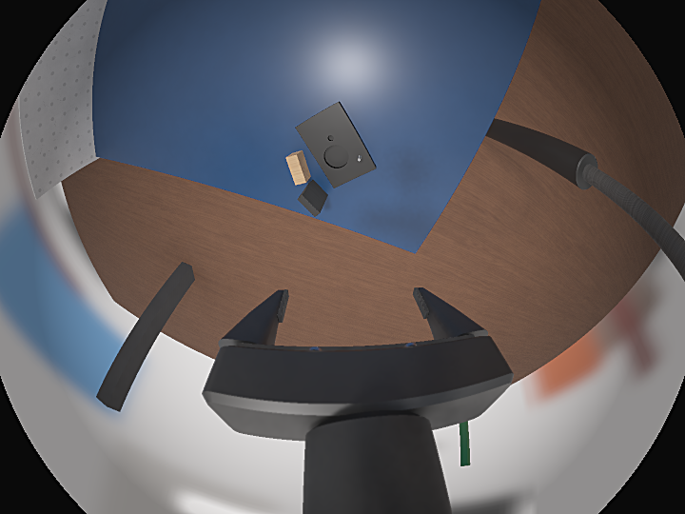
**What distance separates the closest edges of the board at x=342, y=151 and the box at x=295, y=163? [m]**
0.017

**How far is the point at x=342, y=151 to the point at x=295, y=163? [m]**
0.085

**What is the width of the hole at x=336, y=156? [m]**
0.043

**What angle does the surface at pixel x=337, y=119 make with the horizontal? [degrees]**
0

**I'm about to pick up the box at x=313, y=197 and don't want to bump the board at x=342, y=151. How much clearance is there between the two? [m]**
0.023

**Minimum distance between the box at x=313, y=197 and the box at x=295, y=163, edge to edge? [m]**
0.007

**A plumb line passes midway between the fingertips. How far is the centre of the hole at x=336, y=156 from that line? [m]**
0.054

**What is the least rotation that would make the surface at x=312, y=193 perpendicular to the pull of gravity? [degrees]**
90

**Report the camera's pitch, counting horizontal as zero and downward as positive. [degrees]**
50

